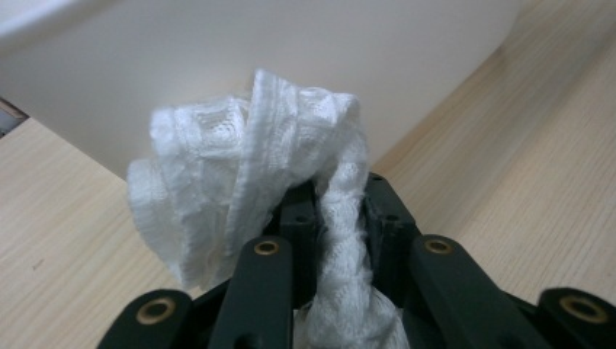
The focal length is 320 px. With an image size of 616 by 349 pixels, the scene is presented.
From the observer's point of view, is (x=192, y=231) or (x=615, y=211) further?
(x=615, y=211)

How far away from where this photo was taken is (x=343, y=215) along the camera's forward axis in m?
0.085

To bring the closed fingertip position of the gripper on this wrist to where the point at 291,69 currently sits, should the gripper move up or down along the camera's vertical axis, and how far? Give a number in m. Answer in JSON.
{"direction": "up", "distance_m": 0.038}

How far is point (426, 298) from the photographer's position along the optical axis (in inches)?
2.39

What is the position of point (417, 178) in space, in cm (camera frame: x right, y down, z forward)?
(6.4, 0.2, 18.2)

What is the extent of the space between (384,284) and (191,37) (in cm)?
7.8

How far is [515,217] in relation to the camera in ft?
0.513

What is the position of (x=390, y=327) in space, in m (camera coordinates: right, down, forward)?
(0.020, 0.037, 0.074)

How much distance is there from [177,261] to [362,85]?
0.318ft

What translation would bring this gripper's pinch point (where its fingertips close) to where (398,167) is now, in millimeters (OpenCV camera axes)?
(44, -10, 76)

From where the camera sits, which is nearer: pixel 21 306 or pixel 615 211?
pixel 615 211

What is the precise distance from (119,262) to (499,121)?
10.07 inches

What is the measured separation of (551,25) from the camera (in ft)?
0.708

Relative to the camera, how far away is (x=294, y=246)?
0.251 feet

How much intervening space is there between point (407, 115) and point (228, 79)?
0.415 feet

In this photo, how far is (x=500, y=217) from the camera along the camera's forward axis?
15.8 cm

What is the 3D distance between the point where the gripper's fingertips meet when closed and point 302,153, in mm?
33

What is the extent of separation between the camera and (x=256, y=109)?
0.076m

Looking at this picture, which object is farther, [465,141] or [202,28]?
[465,141]

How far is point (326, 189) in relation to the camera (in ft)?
0.301

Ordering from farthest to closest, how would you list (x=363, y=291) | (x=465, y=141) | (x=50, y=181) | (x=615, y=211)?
1. (x=50, y=181)
2. (x=465, y=141)
3. (x=615, y=211)
4. (x=363, y=291)

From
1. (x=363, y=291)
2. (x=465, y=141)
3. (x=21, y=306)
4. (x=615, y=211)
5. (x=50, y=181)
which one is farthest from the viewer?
(x=50, y=181)

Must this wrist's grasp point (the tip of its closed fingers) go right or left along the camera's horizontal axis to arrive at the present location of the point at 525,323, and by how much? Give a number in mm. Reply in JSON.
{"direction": "right", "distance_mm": 23}

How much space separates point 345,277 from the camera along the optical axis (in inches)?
3.02

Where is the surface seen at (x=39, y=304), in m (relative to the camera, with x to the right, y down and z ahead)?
(-0.175, 0.086, 0.205)

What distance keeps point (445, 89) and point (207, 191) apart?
0.171 m
